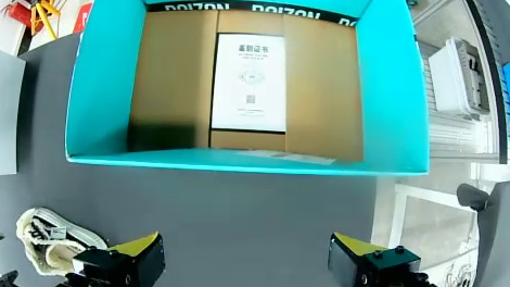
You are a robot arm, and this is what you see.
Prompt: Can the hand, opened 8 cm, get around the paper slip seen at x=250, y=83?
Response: nope

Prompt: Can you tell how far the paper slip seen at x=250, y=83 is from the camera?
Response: Around 0.346 m.

